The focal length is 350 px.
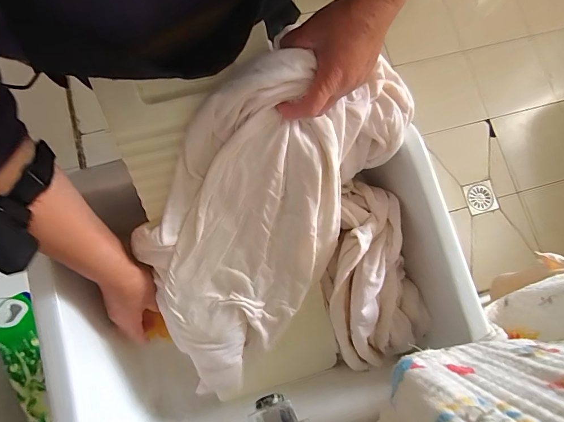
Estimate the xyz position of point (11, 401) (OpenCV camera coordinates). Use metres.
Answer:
(-0.654, 0.463, 0.858)

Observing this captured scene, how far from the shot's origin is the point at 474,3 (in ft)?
5.665

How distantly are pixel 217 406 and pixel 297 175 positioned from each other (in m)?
0.370

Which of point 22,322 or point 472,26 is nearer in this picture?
point 22,322

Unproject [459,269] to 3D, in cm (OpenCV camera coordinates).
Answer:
(21.9, 7.2, 41.6)

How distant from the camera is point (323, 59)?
35.3cm

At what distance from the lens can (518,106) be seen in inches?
53.08

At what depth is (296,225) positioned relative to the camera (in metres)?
0.422

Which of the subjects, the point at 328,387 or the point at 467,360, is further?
the point at 328,387

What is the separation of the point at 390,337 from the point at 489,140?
1.124 meters

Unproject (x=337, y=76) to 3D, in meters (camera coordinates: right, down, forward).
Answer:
(0.057, -0.137, 0.353)

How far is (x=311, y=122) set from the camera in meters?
0.401

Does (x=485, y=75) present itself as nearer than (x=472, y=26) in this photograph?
Yes

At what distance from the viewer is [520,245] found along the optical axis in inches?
47.71

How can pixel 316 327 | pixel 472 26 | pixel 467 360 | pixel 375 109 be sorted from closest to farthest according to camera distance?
pixel 467 360, pixel 375 109, pixel 316 327, pixel 472 26

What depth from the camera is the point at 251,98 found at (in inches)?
14.08

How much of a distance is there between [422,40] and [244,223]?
147.5 cm

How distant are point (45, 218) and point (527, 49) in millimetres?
1718

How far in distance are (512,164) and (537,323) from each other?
3.468ft

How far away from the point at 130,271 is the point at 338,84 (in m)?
0.323

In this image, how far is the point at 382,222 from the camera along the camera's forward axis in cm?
47.1

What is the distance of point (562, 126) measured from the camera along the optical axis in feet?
4.288

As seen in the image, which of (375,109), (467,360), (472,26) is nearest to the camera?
(467,360)
